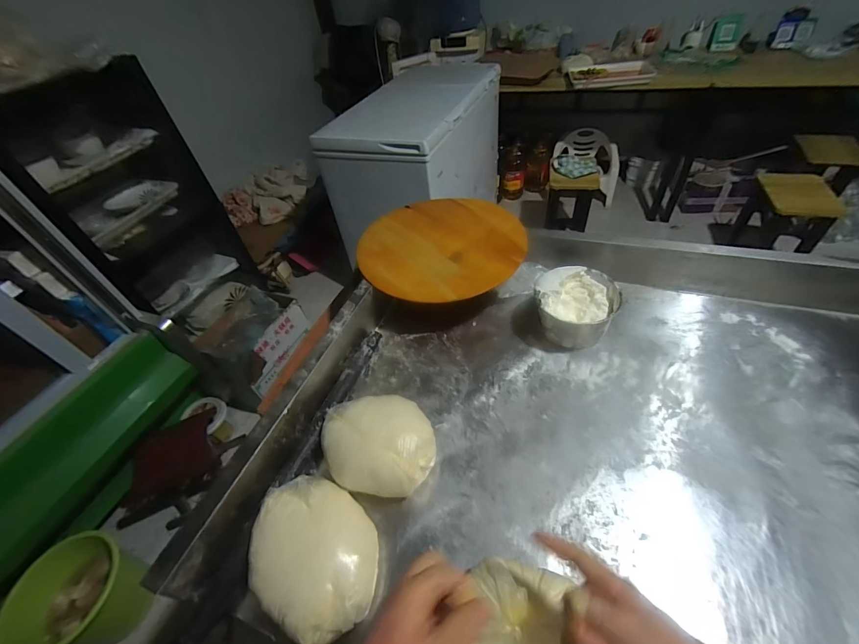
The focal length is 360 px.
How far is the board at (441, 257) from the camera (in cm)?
80.3
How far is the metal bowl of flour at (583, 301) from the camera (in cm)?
69.5
